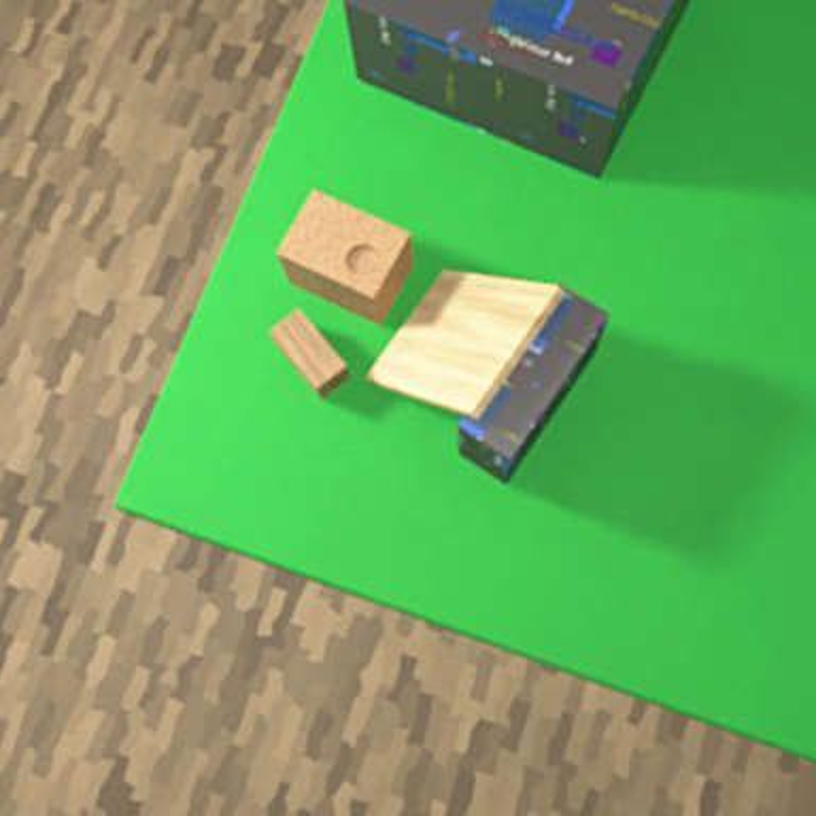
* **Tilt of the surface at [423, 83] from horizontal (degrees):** 90
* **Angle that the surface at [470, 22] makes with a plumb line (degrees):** 90
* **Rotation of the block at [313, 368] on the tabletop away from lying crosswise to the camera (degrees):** 51
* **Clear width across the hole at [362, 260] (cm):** 2.1
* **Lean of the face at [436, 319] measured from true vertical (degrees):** 46
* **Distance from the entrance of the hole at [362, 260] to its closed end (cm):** 0.4
